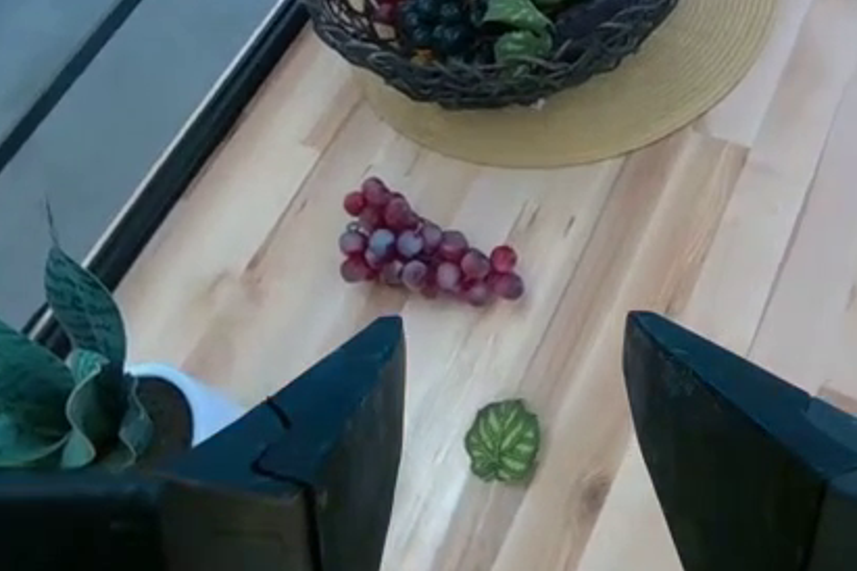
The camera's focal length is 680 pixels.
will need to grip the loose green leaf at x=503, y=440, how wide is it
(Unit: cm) around 5.0 cm
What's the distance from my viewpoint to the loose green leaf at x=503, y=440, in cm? around 41.5 cm
